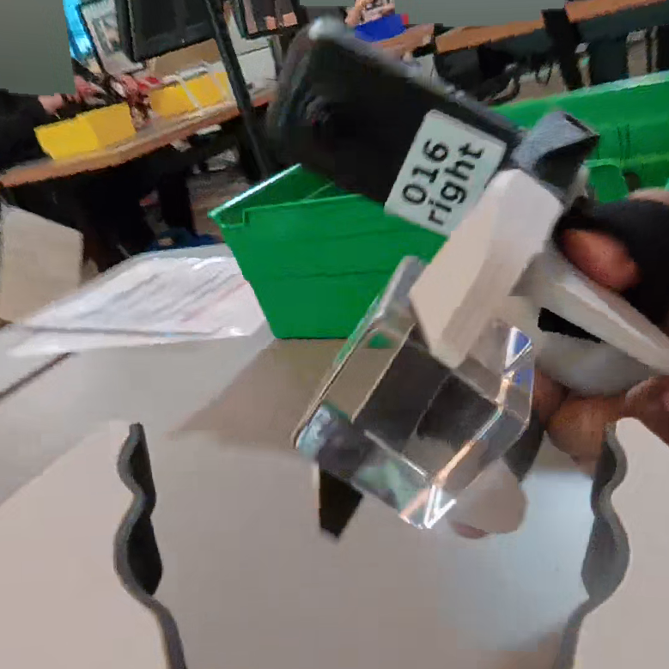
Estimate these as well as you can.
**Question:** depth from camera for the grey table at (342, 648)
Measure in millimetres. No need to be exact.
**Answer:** 244mm.

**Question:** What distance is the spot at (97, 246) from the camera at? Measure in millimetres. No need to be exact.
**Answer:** 2722mm.

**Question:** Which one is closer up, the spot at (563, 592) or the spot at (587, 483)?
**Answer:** The spot at (563, 592).

